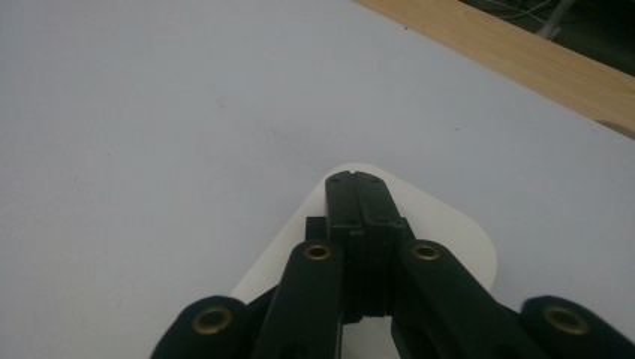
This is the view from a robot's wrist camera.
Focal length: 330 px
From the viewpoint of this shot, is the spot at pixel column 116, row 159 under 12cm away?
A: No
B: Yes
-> A
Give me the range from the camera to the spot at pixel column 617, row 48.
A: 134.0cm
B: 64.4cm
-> A
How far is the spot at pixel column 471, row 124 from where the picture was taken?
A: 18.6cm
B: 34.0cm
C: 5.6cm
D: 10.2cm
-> A
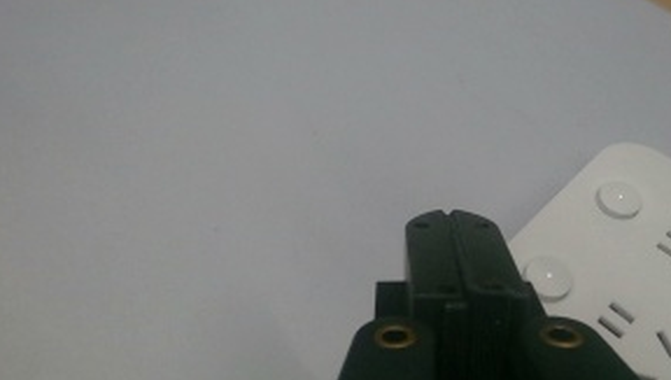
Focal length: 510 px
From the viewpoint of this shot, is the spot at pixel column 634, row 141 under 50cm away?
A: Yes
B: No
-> A
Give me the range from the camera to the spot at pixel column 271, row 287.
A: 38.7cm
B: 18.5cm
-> B
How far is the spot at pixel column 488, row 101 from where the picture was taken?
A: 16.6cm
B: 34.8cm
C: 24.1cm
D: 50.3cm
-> C
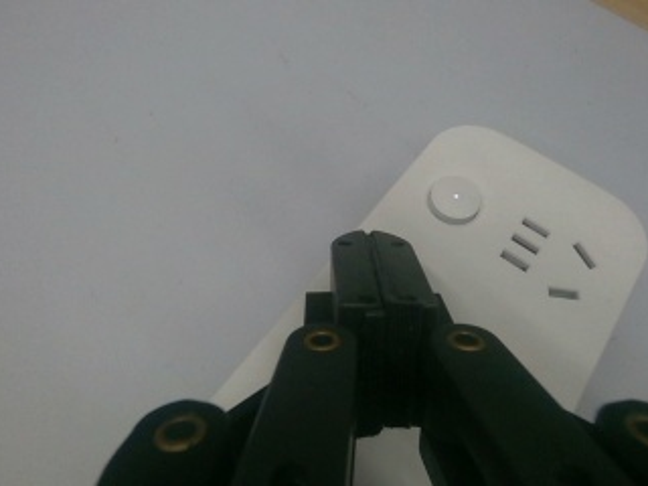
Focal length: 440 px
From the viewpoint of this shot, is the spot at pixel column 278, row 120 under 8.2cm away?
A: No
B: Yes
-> A
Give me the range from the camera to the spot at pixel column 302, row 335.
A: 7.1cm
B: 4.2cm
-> A
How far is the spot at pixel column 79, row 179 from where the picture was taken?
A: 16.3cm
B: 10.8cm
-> A
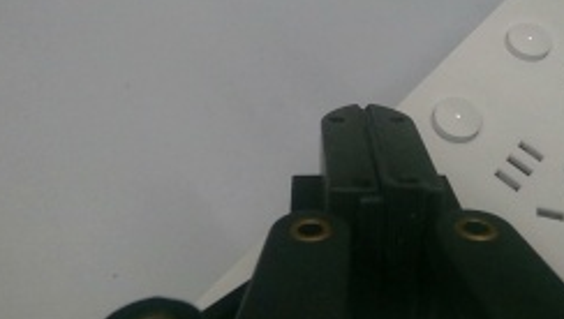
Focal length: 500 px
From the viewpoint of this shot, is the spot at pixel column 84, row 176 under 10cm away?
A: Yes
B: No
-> B
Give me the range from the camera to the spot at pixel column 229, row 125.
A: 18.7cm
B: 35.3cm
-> A
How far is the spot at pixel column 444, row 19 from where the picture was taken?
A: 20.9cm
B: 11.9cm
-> A
